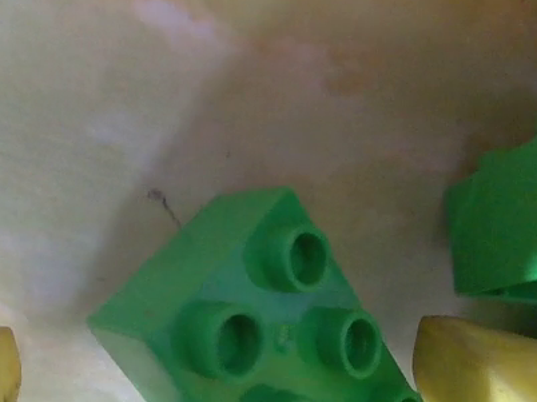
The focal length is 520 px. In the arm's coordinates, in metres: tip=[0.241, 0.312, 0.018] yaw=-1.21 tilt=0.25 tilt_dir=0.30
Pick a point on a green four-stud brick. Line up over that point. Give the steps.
Green four-stud brick: at (277, 335)
Going straight down, the gripper lands at: (216, 347)
Error right in the picture ≈ 0.008 m
Error up in the picture ≈ 0.013 m
Picture right, in the arm's axes = (cos(yaw), sin(yaw)) = (cos(-1.21), sin(-1.21)) = (0.353, -0.936)
Picture up, in the arm's axes = (-sin(yaw), cos(yaw)) = (0.936, 0.353)
Move = error right · picture right + error up · picture up = 0.008 · (0.353, -0.936) + 0.013 · (0.936, 0.353) = (0.015, -0.003) m
Goal = tip + move = (0.241, 0.312) + (0.015, -0.003) = (0.256, 0.309) m
Length of the move = √(0.015² + (-0.003)²) = 0.015 m
Lined up before the move (within 0.02 m)? 0.015 < 0.02, so yes
